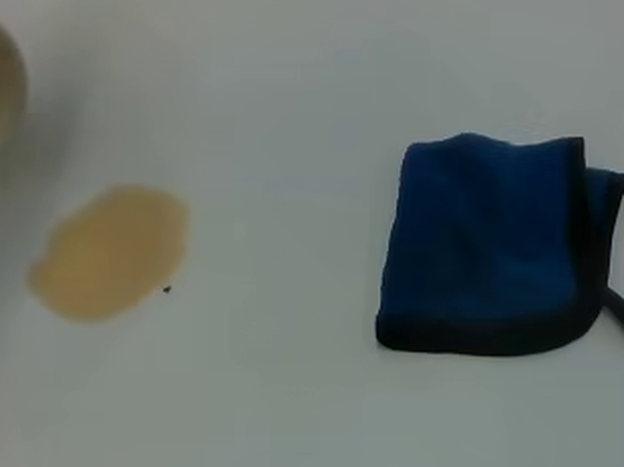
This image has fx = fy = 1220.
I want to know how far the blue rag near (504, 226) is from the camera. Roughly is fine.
60 cm
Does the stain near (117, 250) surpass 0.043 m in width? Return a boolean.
true
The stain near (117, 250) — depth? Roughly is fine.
62 cm
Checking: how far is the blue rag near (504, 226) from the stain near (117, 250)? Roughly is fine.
20 cm
